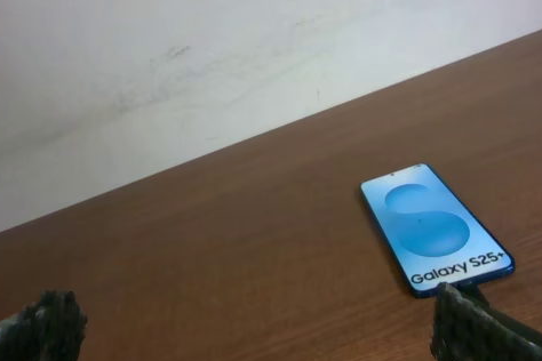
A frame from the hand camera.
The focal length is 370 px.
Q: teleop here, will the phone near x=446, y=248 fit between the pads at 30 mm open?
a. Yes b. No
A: b
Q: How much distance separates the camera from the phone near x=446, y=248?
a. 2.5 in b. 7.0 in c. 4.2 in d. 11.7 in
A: d
